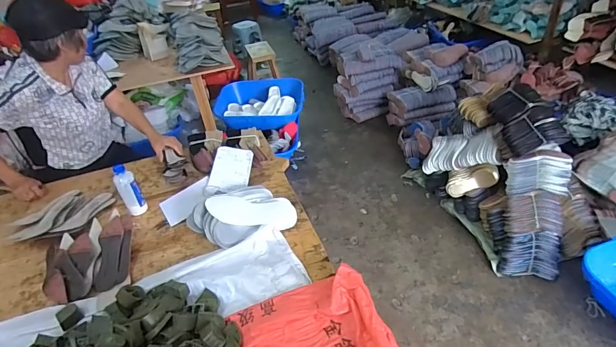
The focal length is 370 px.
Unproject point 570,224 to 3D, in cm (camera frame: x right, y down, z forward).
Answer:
(124.5, 24.1, 175.3)

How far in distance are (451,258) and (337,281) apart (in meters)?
1.120

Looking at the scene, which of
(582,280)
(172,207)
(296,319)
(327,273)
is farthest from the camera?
(582,280)

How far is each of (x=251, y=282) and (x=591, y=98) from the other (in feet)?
7.823

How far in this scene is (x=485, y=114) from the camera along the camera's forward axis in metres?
1.863

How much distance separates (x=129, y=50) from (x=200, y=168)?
4.706ft

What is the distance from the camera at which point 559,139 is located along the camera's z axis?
66.27 inches

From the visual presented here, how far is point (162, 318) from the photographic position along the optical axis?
0.792 metres

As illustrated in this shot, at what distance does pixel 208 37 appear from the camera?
2.096 metres

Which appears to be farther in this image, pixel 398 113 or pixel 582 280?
pixel 398 113

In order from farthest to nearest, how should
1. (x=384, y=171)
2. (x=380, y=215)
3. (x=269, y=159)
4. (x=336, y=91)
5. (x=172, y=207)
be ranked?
1. (x=336, y=91)
2. (x=384, y=171)
3. (x=380, y=215)
4. (x=269, y=159)
5. (x=172, y=207)

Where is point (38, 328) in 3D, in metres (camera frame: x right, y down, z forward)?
(-0.634, 0.365, 0.870)

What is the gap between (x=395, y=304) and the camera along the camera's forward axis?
1.621m

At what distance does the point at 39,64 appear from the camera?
128.5 cm

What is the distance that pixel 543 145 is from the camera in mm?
1686

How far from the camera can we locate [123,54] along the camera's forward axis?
228.0 cm

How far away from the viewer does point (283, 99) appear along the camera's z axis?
102.23 inches

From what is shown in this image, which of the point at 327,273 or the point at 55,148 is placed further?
the point at 55,148

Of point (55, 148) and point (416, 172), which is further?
point (416, 172)

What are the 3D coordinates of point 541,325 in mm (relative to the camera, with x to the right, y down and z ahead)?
(936, 607, 1478)

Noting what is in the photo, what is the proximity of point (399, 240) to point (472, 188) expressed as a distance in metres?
0.450

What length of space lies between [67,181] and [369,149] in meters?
1.781

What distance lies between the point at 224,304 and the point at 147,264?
0.273m
